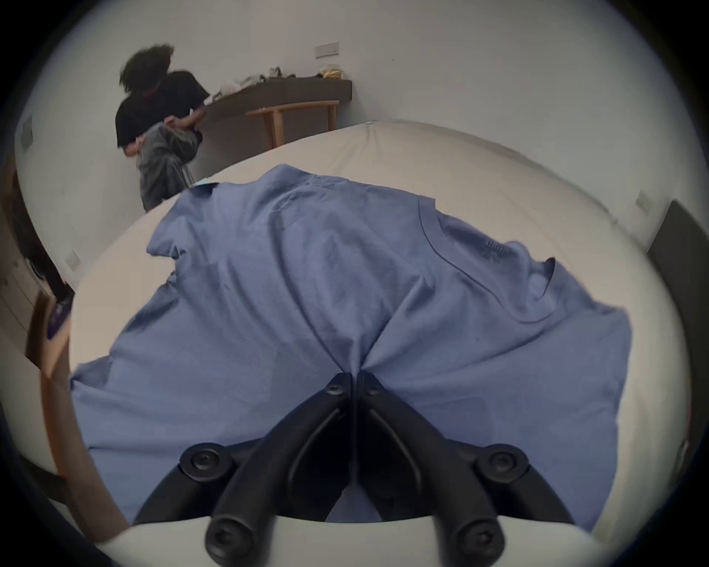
<question>what depth is the surface at (324, 201) at
A. 5 cm
B. 21 cm
C. 10 cm</question>
<answer>B</answer>
<question>What's the difference between how far the surface at (499, 161) is and how far the surface at (435, 369) is from the camera?
A. 21 cm
B. 37 cm
C. 12 cm
D. 7 cm</question>
<answer>B</answer>
<question>How far is the surface at (449, 178) from where the picture was taken?
A. 54 cm
B. 31 cm</question>
<answer>B</answer>
<question>Distance from camera to the surface at (431, 415): does it exceed 17 cm?
A. Yes
B. No</question>
<answer>B</answer>
<question>Find the distance between the surface at (197, 189) and the camera.
A. 34 cm
B. 23 cm</question>
<answer>B</answer>
<question>Estimate the camera's range to the surface at (372, 291).
A. 35 cm
B. 15 cm
C. 9 cm
D. 23 cm</question>
<answer>B</answer>
